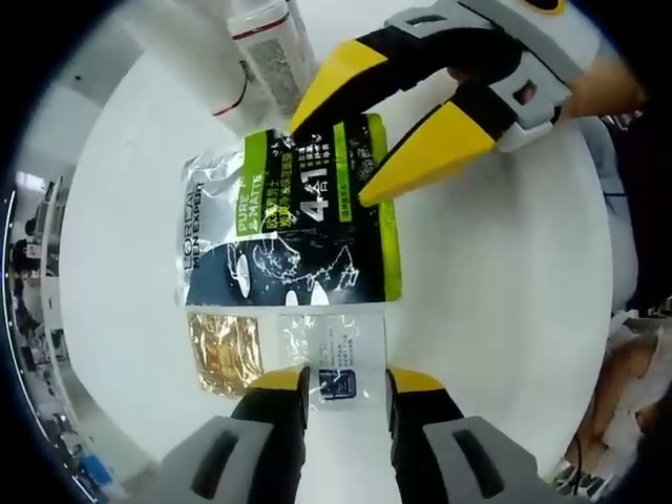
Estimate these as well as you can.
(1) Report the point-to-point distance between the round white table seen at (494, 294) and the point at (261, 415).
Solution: 14 cm
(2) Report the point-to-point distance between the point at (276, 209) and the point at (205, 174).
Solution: 7 cm
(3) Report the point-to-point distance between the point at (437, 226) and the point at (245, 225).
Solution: 11 cm
